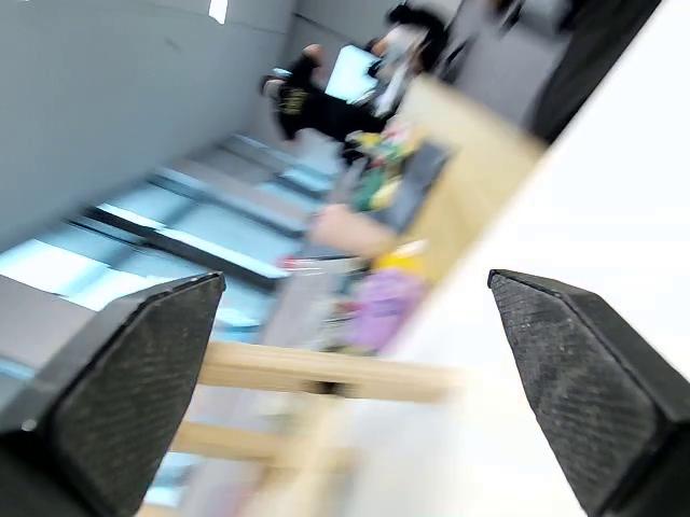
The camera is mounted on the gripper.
(1) Please give distance of pixel (147,334) from pixel (71,448). In mm, please. Tell me briefly.
Solution: About 22 mm apart.
(2) Measure pixel (378,297) to pixel (602,405), straight line. In mm, please. Tell me briefly.
Solution: 425 mm
(3) Give me the depth of pixel (147,334). In mm, please. Tell me briefly.
Solution: 65 mm.
